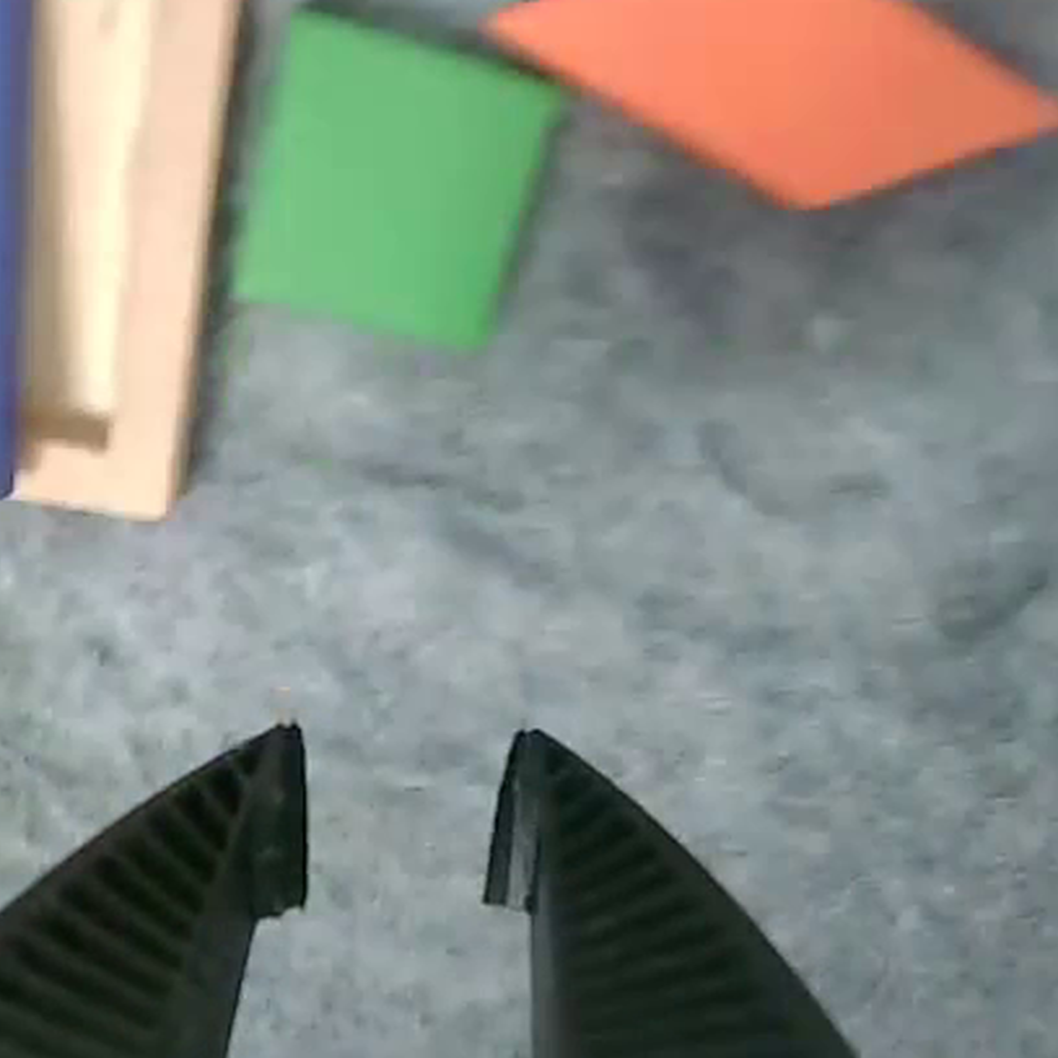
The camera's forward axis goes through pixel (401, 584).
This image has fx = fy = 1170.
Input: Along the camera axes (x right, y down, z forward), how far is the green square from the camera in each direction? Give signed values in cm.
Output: (0.1, -5.6, 15.2)
